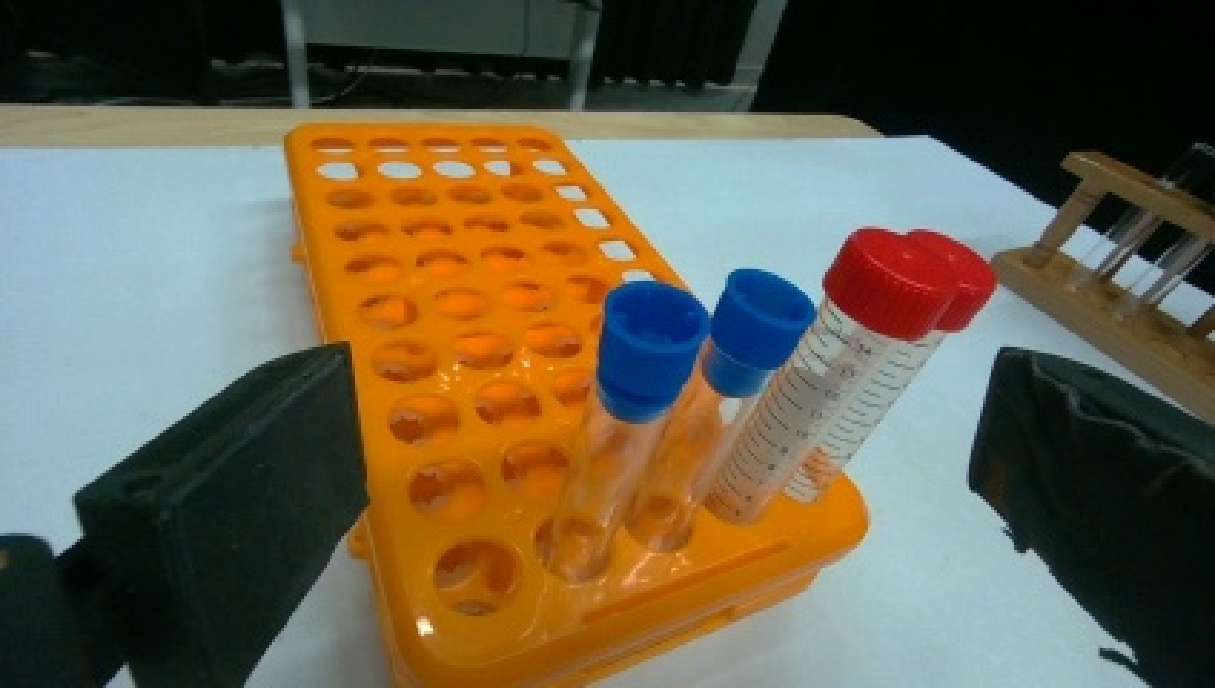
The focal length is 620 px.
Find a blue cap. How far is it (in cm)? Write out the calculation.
Position in the image: (654, 319)
Edge pixels: (639, 423), (661, 281)
Span in the image = √((661 - 639)² + (423 - 281)²) = 144 px
True span ≈ 2.3 cm
Distance = focal length × true span / span in the image = 620 × 2.3 / 144 = 9.9 cm
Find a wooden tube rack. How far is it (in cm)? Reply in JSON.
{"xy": [1159, 345], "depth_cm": 35.5}
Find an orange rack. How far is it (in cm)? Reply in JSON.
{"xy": [471, 245], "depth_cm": 22.5}
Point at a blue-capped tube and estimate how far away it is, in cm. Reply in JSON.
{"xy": [766, 308], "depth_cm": 11.0}
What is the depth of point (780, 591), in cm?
17.5
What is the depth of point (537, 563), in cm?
13.6
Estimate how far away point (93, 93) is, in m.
1.505
